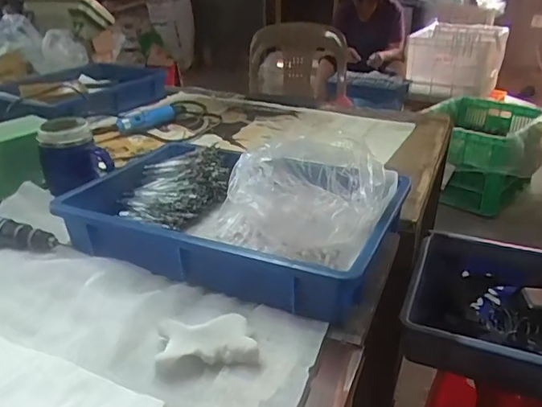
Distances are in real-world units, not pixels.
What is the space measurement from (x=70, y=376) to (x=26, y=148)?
0.445 m

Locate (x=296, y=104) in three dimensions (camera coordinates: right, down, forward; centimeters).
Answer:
(6.6, -25.8, 127.7)

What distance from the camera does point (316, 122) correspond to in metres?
1.221

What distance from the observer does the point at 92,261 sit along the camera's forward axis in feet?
2.062

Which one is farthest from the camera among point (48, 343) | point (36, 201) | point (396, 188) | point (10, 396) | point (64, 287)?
point (36, 201)

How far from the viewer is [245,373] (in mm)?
469

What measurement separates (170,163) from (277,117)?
49.5 cm

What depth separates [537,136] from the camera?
214.7 cm

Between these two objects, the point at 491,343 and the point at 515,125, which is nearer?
the point at 491,343

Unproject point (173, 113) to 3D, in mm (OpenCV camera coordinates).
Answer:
(-232, -215, 1160)

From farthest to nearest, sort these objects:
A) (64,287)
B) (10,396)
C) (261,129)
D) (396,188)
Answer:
(261,129), (396,188), (64,287), (10,396)

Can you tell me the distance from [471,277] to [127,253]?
1.893 feet

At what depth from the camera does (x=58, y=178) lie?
0.780 metres

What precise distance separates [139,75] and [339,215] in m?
1.039

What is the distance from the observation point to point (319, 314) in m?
0.539

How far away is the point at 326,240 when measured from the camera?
58.1 centimetres

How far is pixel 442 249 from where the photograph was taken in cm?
93.4

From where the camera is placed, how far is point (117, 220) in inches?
23.36

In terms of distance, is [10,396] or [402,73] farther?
[402,73]

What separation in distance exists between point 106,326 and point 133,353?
5.1 cm

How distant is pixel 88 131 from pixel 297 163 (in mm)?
379

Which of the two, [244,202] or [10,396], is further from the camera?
[244,202]

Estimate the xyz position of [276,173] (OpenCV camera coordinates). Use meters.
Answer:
(0.007, -0.038, 0.612)
